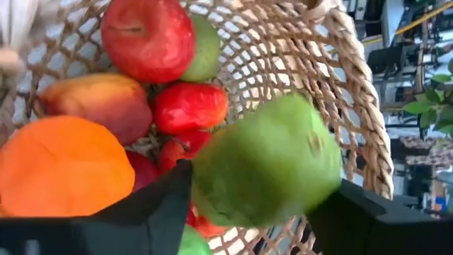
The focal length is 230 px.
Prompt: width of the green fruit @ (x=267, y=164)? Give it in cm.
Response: Roughly 3.8 cm.

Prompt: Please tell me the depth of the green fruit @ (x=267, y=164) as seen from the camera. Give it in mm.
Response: 74 mm.

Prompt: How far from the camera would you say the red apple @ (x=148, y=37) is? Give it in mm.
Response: It's about 167 mm away.

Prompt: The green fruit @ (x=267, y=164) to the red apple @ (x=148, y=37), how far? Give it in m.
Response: That's roughly 0.141 m.

